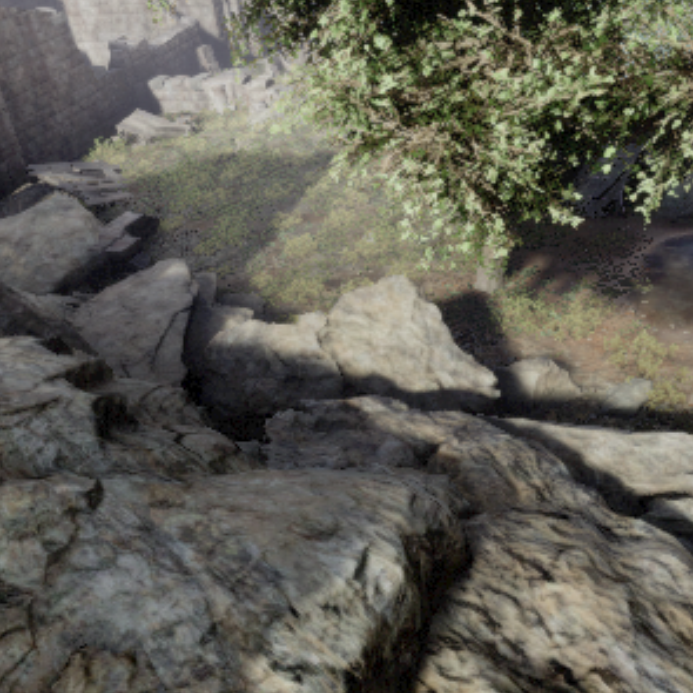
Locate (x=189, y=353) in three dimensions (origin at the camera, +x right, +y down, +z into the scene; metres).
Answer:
(-3.22, 0.12, 14.75)

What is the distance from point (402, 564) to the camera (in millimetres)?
4968

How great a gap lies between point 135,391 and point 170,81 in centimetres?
2999

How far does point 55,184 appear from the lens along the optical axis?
25959mm

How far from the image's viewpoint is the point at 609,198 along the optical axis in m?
18.9

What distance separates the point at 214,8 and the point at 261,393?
3593 centimetres

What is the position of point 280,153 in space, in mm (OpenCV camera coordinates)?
(-2536, -7081, 27054)

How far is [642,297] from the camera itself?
16024 millimetres

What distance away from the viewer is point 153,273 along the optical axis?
695 inches

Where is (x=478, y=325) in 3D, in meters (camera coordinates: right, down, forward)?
(2.59, -0.48, 15.99)

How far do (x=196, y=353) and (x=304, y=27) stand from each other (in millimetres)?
6689

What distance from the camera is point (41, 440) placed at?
605 cm

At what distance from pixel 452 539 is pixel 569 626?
95 centimetres

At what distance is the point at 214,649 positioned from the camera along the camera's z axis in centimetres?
417

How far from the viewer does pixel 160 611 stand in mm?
4351

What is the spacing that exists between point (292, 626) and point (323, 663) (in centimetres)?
27

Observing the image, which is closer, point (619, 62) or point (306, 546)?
point (306, 546)

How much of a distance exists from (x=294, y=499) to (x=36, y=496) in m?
1.85

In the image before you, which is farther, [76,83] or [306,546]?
[76,83]

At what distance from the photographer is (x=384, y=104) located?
7.96 m

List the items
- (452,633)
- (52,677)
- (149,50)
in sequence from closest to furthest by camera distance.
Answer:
(52,677), (452,633), (149,50)

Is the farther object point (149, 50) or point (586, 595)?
point (149, 50)

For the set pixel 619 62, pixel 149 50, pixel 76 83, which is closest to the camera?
pixel 619 62
